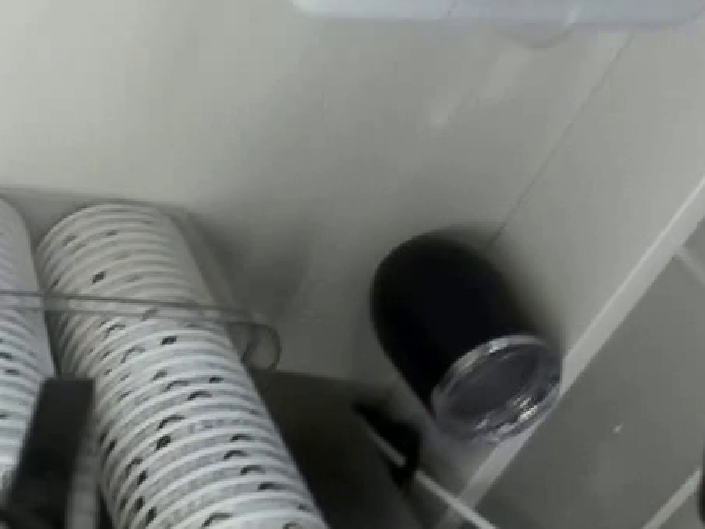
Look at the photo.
How far does point (101, 252) lie from the point of view of this shot? Answer in a sentence.
=> The camera is 58.0 centimeters from point (101, 252).
Which is closer: point (486, 73), point (8, 69)? Answer in a sentence.
=> Point (8, 69) is closer.
Tell me how far into the scene point (473, 157) sits, measured from the camera. Answer in a sentence.
=> Its depth is about 70.3 centimeters.
How far is point (467, 229) from me, looking through this camera? Answer in a sentence.
=> Point (467, 229) sits about 74.2 centimeters away.
Estimate the real-world distance between point (545, 343) and point (497, 122). Answer in a sentence.
=> My estimate is 13.2 centimeters.
Guess how far point (497, 122) is from the lens. Tell me briefly.
=> Close to 69.1 centimeters.
